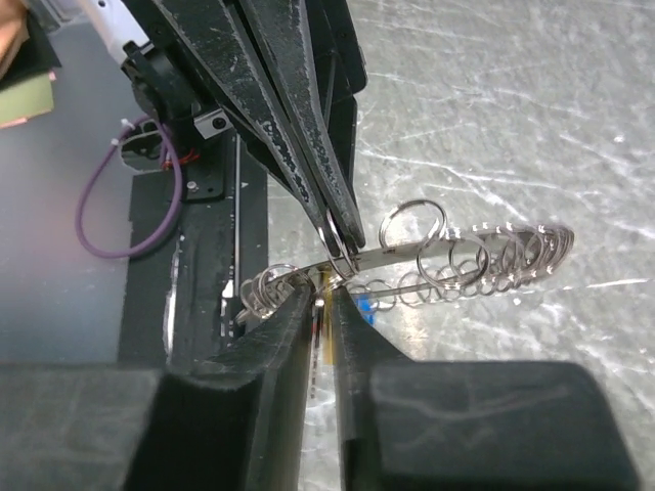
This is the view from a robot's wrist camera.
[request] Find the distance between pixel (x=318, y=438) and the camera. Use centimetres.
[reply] Roughly 36.6 cm
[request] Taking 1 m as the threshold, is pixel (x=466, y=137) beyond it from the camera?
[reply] No
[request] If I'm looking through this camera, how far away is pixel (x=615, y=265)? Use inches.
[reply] Roughly 16.5 in
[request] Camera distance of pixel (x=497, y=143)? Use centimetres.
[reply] Roughly 49.3 cm
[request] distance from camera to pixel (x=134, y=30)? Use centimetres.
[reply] Roughly 36.5 cm
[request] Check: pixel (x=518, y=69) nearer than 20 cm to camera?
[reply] No
